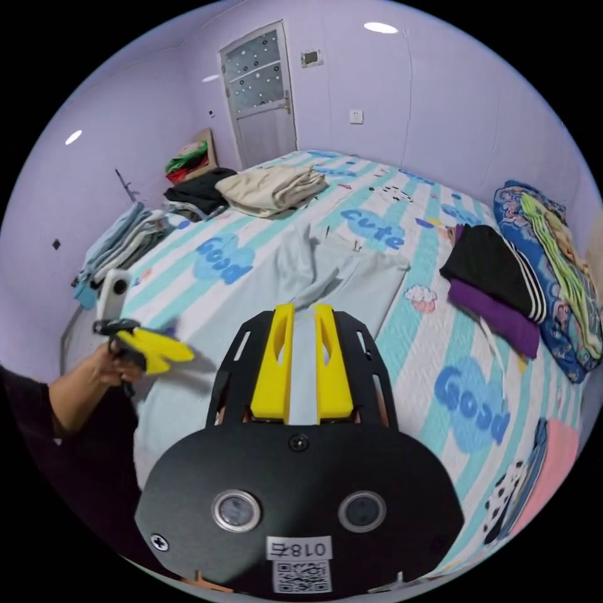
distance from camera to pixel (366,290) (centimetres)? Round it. Roughly 36 cm from the viewpoint.
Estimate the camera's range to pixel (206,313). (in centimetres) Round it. 36 cm or so.
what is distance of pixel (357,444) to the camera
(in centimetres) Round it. 4 cm, roughly.
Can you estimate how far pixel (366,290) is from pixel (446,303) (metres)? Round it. Somewhere around 0.20 m.
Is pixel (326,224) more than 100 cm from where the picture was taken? No.
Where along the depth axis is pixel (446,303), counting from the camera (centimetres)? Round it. Roughly 33 cm.
